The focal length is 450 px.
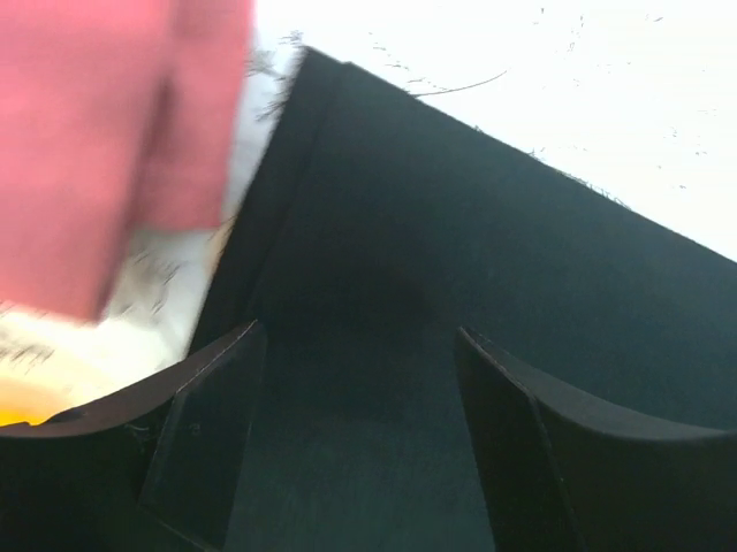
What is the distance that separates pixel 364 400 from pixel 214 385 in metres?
0.083

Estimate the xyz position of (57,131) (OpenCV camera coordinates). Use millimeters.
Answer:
(-79, -39, 117)

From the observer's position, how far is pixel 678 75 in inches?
6.17

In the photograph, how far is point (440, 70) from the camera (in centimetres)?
15.0

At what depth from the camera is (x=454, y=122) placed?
0.155 metres

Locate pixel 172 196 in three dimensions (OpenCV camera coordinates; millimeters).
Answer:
(-57, -26, 137)

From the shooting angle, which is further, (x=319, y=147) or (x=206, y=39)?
(x=319, y=147)

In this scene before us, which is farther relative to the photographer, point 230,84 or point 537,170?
point 537,170

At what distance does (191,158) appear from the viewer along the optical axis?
135 millimetres

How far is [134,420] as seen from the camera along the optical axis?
62 millimetres

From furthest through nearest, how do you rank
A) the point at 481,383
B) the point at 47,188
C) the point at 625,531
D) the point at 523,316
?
the point at 523,316, the point at 47,188, the point at 481,383, the point at 625,531

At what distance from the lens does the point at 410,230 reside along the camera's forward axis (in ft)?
0.536

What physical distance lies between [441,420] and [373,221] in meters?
0.080

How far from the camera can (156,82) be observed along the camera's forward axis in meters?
0.117

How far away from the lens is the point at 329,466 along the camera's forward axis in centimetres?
17.1

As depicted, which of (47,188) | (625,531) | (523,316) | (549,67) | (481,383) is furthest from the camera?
(523,316)

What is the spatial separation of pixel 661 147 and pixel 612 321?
68mm

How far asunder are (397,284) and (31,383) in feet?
0.470

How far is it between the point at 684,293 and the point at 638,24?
0.341 feet

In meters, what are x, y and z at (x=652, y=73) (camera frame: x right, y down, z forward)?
(0.102, -0.072, 0.156)

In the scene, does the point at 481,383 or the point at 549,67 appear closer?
the point at 481,383

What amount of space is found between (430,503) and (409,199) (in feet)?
0.402

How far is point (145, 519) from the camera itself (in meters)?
0.062
